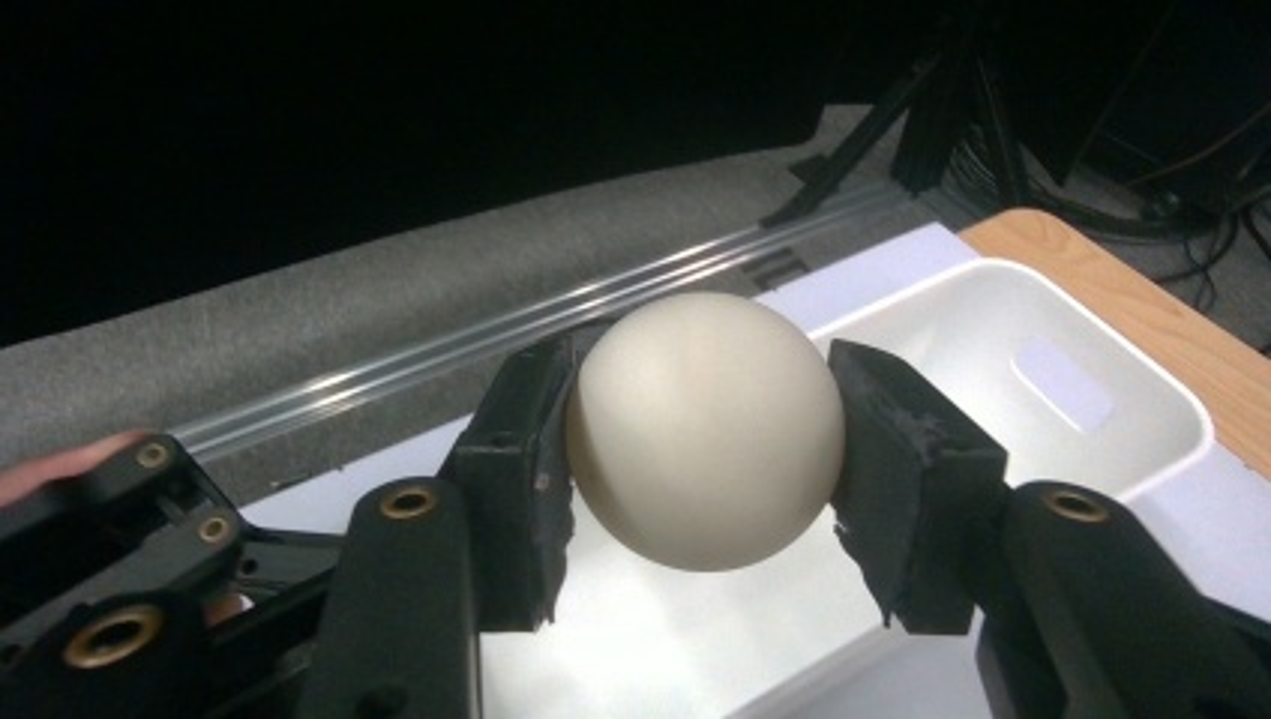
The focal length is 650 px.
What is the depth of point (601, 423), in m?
0.087
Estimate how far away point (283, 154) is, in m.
0.991
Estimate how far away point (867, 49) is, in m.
1.265
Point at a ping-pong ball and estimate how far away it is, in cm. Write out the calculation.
Position in the image: (702, 426)
Edges: (705, 295), (705, 570)
Apparent size = 570 - 295 = 275 px
Actual size ≈ 3.8 cm
Distance from the camera = focal length · actual size / apparent size = 650 · 3.8 / 275 = 9.0 cm
